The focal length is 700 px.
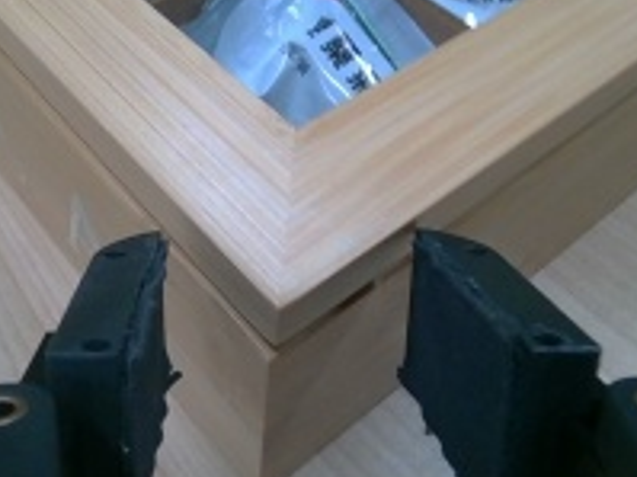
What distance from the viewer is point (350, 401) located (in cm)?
15.5

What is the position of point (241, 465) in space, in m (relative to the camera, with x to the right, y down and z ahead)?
(-0.017, 0.051, 0.155)

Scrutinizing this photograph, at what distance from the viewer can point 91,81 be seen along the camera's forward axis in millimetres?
112

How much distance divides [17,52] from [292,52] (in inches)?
2.24

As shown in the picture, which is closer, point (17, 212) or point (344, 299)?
point (344, 299)

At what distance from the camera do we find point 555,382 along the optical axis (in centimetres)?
7.2

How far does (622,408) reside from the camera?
6.8cm

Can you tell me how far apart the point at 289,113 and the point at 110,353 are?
9.3cm

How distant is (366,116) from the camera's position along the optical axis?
11.5 centimetres

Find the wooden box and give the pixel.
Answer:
(257, 196)

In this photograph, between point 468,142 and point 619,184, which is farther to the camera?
point 619,184

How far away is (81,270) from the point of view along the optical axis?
187mm

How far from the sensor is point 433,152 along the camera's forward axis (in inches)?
4.43

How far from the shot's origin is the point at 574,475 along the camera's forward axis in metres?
0.076

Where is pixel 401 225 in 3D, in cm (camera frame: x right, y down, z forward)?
(1.2, -0.2, 10.3)

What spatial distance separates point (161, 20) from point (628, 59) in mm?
84

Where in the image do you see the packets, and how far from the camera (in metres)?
[321, 36], 0.153 metres

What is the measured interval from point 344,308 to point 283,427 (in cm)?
5.1
